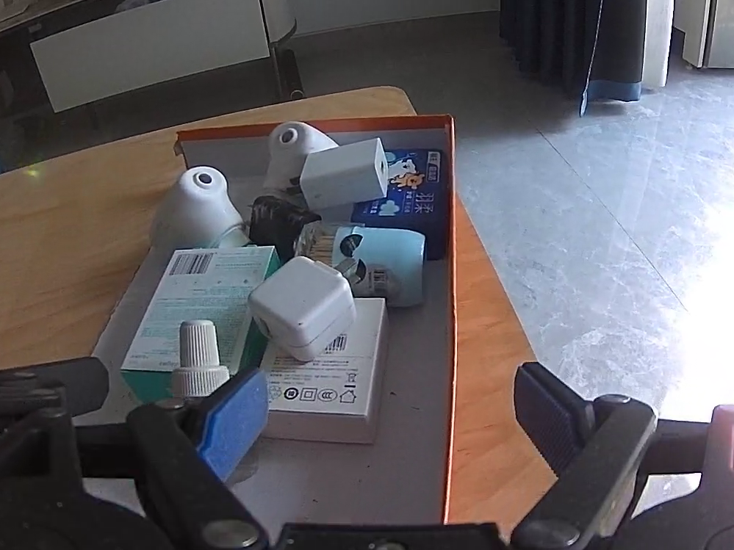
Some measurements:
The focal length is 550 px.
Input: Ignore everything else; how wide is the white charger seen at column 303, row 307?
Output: About 1.8 inches
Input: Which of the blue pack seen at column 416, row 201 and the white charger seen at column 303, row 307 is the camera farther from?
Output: The blue pack
